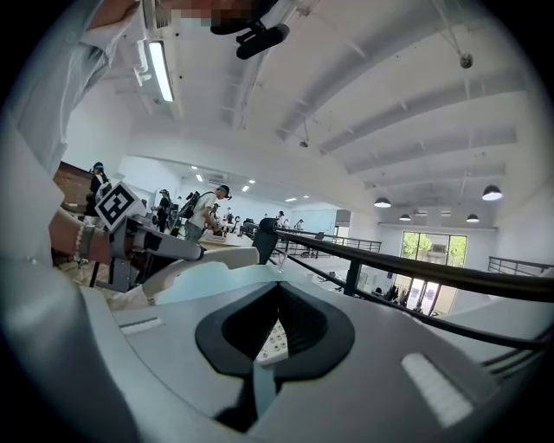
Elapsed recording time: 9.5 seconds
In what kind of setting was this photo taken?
A large, bright indoor hall
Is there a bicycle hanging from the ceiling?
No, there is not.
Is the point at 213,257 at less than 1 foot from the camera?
Yes.
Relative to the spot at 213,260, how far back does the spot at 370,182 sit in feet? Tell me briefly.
Around 15.0 feet deeper.
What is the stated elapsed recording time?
9.5 seconds
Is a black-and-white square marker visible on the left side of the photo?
Yes, a black-and-white square marker is visible on the left.
